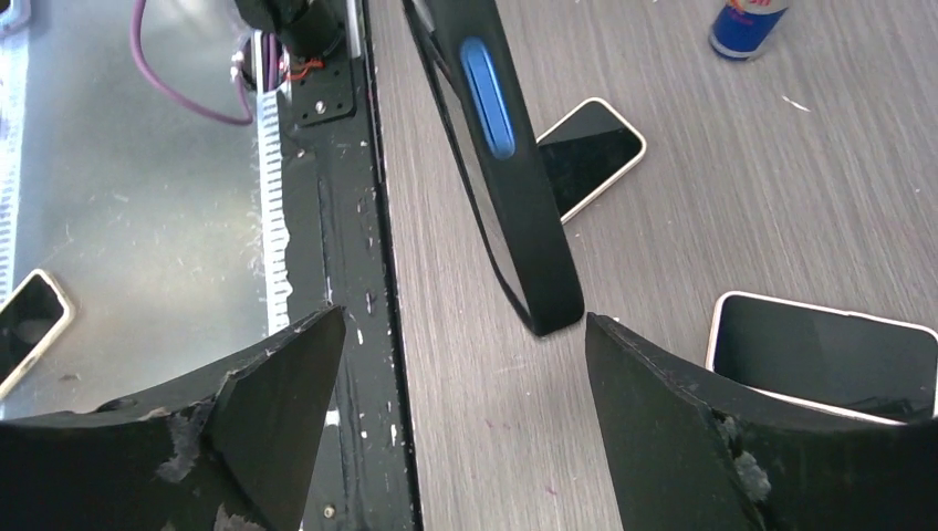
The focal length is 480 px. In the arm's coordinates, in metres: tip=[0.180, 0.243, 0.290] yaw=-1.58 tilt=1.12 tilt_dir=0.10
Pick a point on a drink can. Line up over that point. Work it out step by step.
Drink can: pixel (747, 22)
Going straight down, the gripper lands at: (534, 358)
Gap right in the image ≈ 0.179 m
Gap up in the image ≈ 0.257 m
Image right, in the arm's axes = (cos(yaw), sin(yaw)) = (cos(-1.58), sin(-1.58)) = (-0.009, -1.000)
Image up, in the arm's axes = (-sin(yaw), cos(yaw)) = (1.000, -0.009)
Move = gap right × image right + gap up × image up = 0.179 × (-0.009, -1.000) + 0.257 × (1.000, -0.009) = (0.255, -0.181) m
Target = tip + move = (0.180, 0.243) + (0.255, -0.181) = (0.435, 0.062) m
Length of the move = √(0.255² + (-0.181)²) = 0.313 m
Already lined up (within 0.02 m)? 0.313 ≥ 0.02, so no
